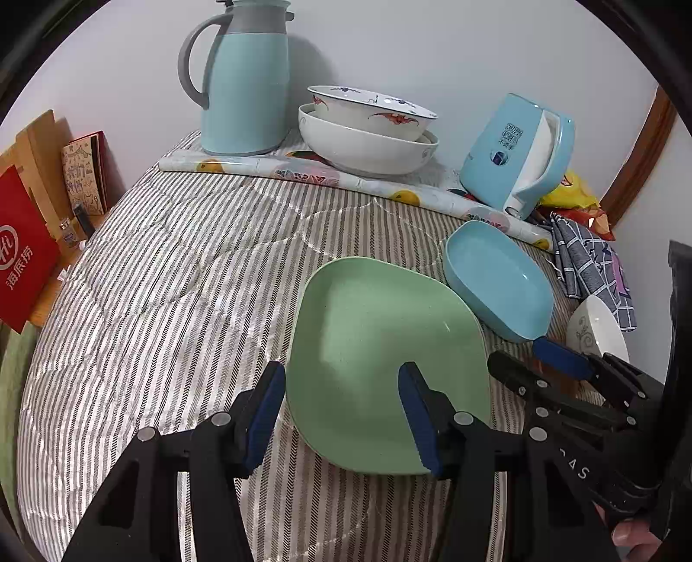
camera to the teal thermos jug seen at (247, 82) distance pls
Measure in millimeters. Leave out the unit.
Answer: 228
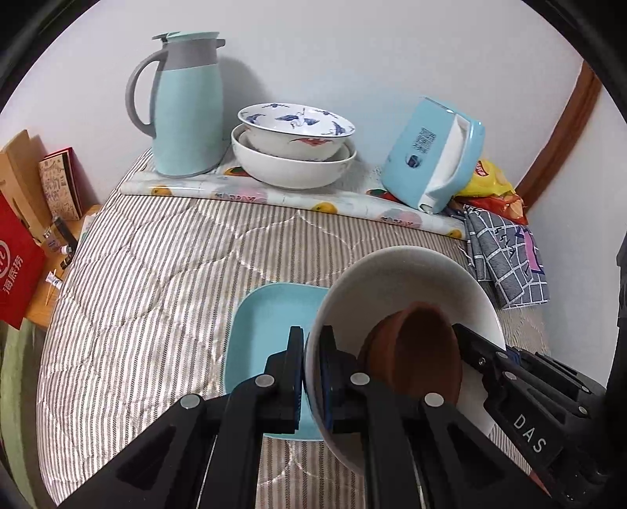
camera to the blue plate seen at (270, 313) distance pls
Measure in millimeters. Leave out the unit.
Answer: 232
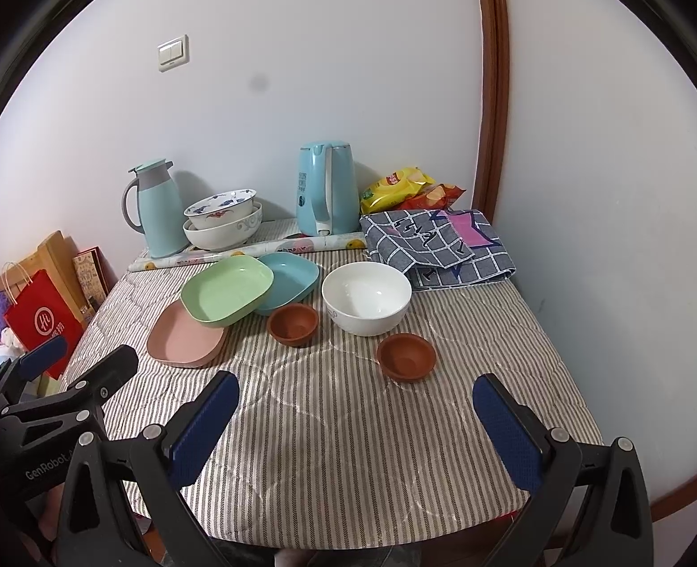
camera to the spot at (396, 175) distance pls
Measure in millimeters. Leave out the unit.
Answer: 616
